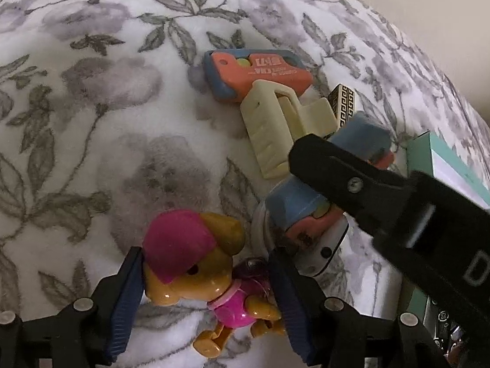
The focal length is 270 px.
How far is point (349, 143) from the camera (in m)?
0.11
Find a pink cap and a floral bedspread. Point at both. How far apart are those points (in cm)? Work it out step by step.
Pink cap: pixel (176, 242), depth: about 10.3 cm
Floral bedspread: pixel (37, 107), depth: about 13.9 cm
Difference in the image plane: about 11.7 cm
Depth difference = 13.9 - 10.3 = 3.6 cm
Distance = sqrt(difference in the image plane^2 + depth difference^2) = sqrt(11.7^2 + 3.6^2) = 12.2 cm
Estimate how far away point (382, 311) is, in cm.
15.0
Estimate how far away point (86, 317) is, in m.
0.07
